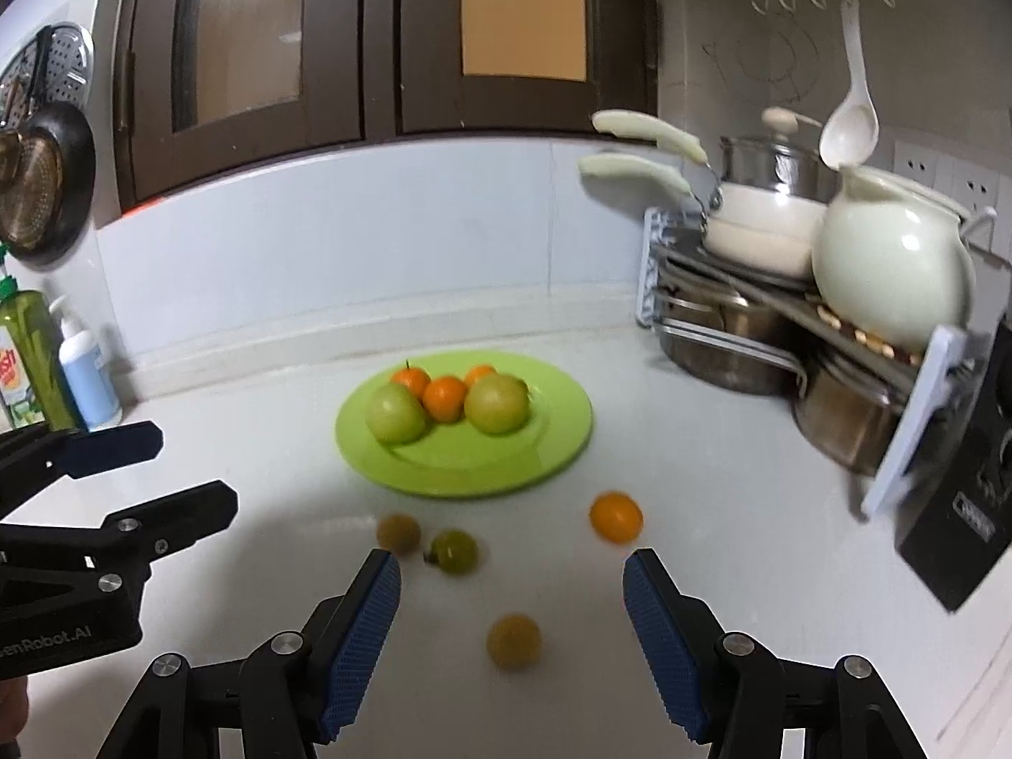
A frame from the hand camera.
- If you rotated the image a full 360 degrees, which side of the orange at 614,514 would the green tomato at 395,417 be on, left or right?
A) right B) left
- B)
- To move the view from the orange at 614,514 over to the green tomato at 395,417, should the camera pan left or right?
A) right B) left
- B)
